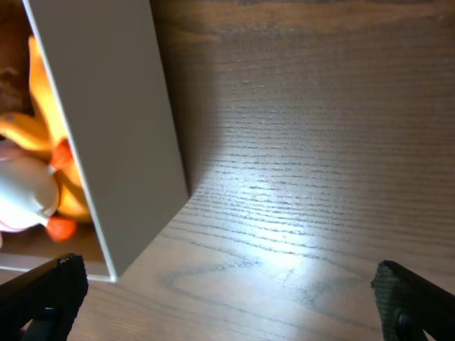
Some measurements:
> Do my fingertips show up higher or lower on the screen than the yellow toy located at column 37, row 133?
lower
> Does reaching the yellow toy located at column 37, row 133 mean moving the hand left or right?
left
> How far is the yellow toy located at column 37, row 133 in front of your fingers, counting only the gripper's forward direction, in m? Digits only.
0.12
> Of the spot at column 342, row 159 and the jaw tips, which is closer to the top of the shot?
the spot at column 342, row 159
